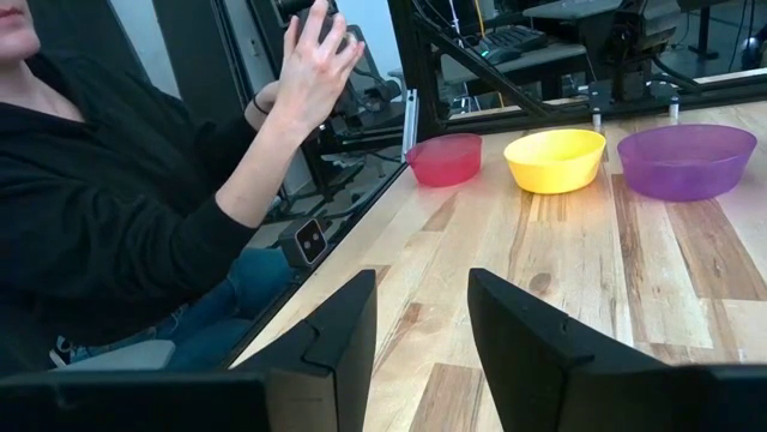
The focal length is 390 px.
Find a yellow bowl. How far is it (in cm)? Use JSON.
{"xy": [547, 178], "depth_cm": 46.4}
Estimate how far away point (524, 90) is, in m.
0.731
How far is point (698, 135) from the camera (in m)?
0.446
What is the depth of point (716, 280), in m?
0.298
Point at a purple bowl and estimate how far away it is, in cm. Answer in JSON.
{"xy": [672, 172], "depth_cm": 38.6}
